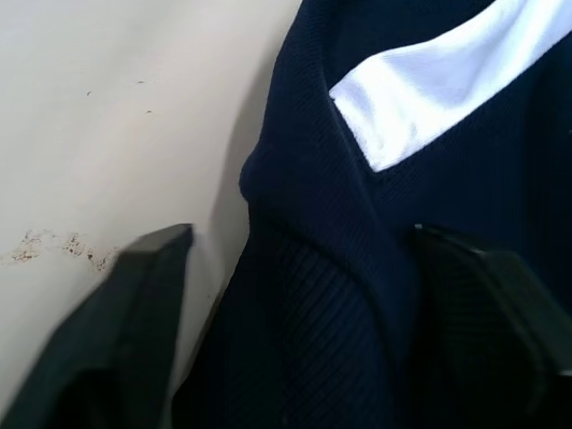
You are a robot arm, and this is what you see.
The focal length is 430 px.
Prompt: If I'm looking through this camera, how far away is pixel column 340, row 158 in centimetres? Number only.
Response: 8.9

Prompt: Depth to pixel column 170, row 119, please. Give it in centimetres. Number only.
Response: 12.6

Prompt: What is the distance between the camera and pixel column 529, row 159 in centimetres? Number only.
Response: 11.5

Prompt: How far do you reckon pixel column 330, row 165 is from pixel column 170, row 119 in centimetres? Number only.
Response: 6.1

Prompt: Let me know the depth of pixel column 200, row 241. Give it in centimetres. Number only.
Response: 11.2

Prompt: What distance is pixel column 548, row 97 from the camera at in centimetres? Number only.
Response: 11.9

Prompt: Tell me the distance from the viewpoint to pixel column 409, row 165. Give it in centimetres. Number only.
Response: 10.5

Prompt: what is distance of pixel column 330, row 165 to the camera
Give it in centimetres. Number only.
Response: 8.8

